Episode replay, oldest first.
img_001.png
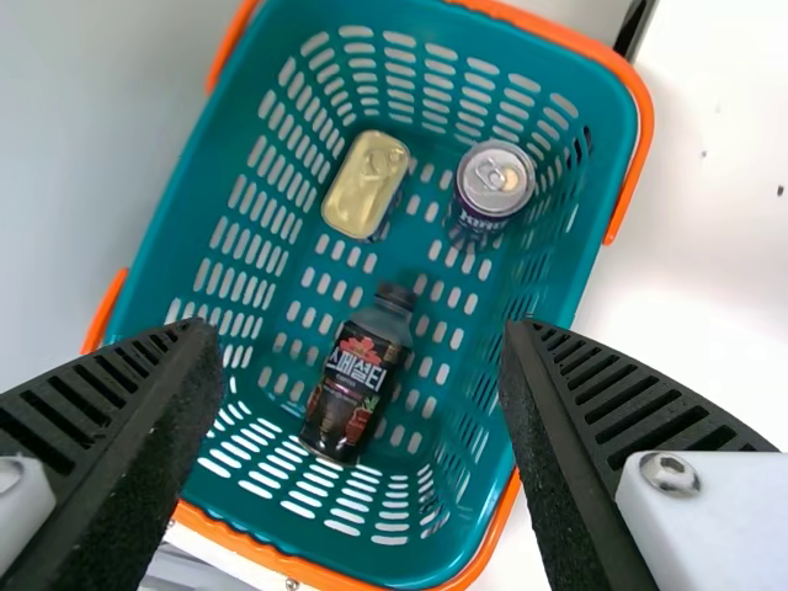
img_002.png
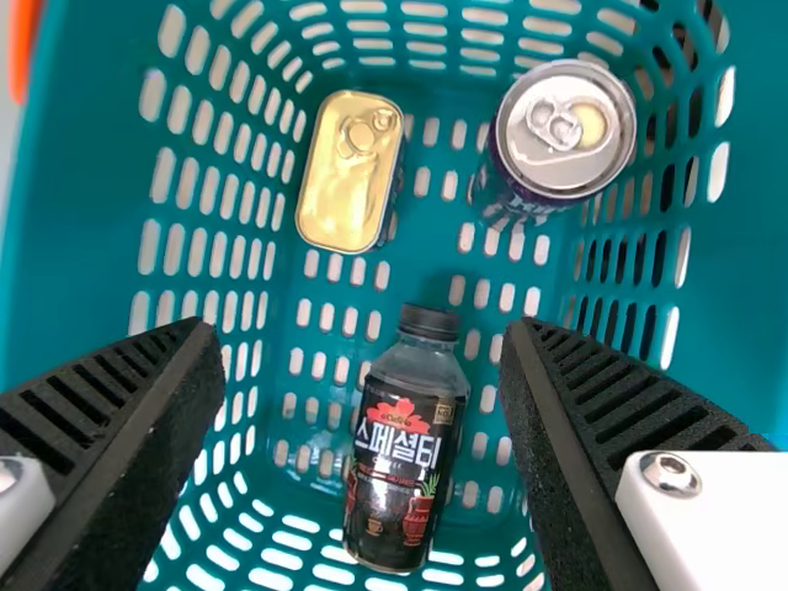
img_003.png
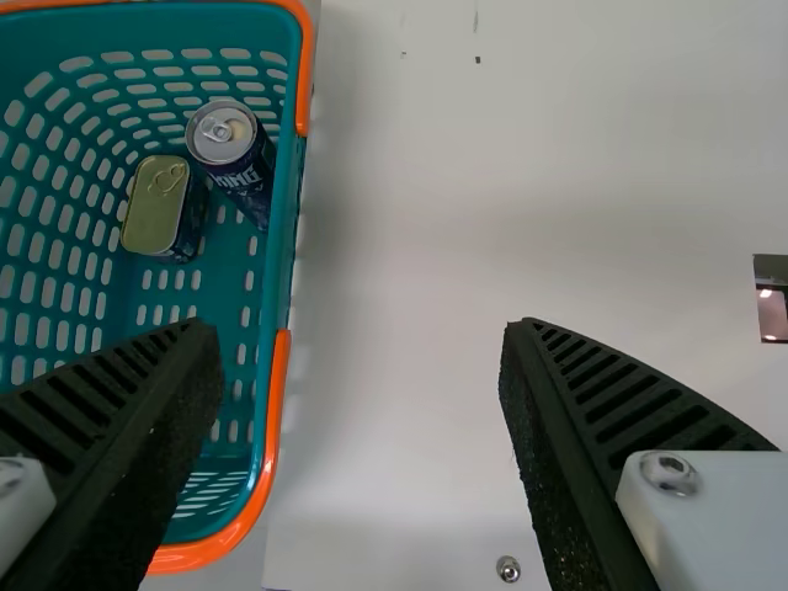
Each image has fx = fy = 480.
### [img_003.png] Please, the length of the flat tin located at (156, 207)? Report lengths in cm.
It's 10 cm long.

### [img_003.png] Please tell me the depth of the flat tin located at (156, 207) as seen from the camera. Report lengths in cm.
46 cm or so.

